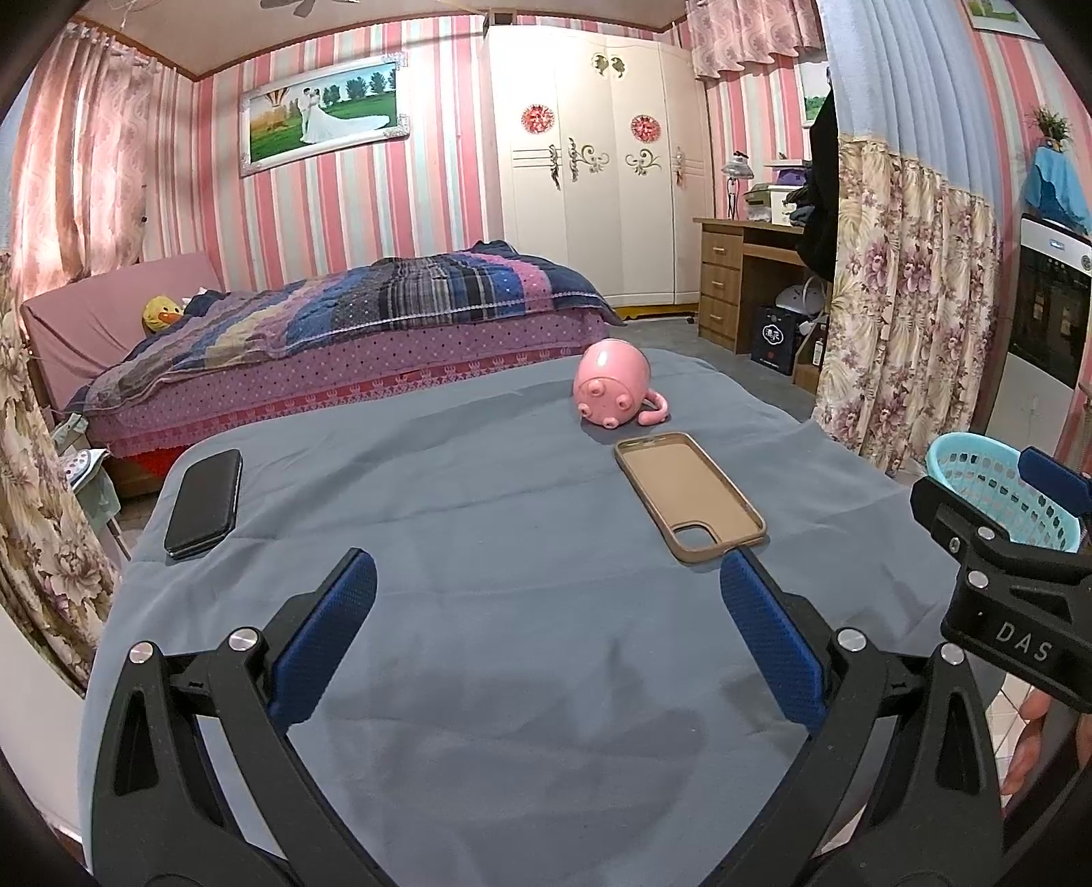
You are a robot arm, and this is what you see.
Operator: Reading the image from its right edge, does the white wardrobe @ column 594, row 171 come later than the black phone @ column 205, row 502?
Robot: no
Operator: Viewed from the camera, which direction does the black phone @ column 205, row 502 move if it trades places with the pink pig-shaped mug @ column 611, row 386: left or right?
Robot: right
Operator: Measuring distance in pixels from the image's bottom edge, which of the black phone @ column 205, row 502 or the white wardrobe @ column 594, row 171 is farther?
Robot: the white wardrobe
